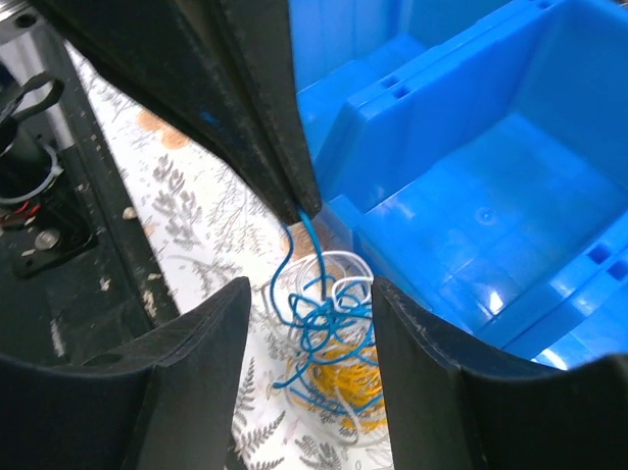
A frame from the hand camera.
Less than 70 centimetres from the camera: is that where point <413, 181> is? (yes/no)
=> Yes.
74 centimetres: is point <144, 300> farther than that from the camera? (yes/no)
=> No.
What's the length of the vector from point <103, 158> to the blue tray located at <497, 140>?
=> 38.0 centimetres.
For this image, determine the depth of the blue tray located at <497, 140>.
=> 36.2 centimetres.
